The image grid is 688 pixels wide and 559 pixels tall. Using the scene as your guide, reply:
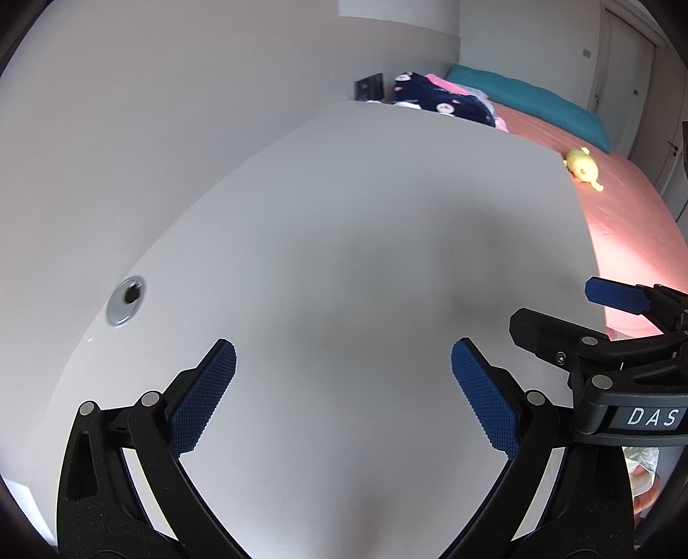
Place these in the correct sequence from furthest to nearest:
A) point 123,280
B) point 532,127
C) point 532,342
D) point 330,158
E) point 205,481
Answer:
point 532,127 > point 330,158 > point 123,280 > point 205,481 > point 532,342

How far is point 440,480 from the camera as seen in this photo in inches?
4.59

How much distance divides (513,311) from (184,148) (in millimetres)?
389

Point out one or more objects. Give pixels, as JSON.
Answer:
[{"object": "metal cable grommet", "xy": [126, 300]}]

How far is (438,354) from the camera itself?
169 mm

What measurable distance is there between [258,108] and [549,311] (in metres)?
0.45

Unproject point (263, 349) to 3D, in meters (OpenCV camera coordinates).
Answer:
(-0.059, 0.054, 0.181)

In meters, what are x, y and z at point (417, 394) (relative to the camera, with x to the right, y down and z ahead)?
(0.046, 0.076, 0.154)

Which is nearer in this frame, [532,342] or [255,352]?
[532,342]

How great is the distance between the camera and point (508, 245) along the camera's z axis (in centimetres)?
22.4

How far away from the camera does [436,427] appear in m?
0.14

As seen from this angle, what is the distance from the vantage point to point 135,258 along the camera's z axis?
24.5 centimetres

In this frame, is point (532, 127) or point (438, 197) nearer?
point (438, 197)

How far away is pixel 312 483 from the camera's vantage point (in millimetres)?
123

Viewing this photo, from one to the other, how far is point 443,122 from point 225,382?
0.53m

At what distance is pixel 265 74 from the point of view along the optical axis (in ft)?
1.00

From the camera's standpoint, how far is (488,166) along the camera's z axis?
0.32m

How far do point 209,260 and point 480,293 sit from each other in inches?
9.86
